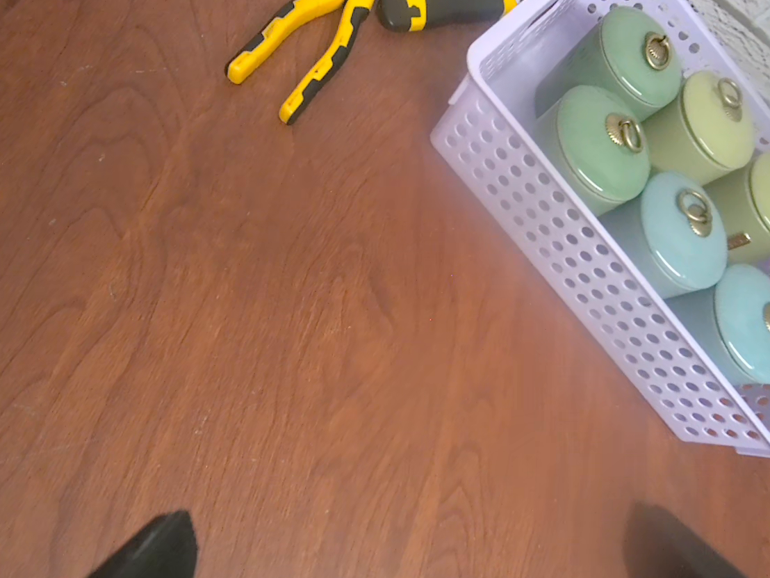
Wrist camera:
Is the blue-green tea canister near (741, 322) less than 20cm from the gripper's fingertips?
No.
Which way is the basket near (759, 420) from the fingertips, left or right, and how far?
Right: 23.8cm.
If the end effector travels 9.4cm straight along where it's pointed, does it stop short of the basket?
Yes.
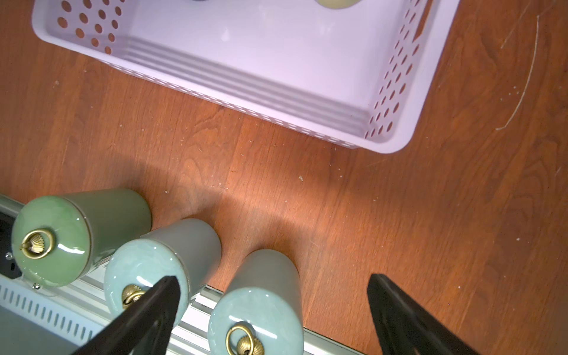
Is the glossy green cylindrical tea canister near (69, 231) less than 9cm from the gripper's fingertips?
No.
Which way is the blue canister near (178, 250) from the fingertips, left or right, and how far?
Left: 8.6cm.
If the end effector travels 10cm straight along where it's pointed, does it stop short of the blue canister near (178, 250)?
No.
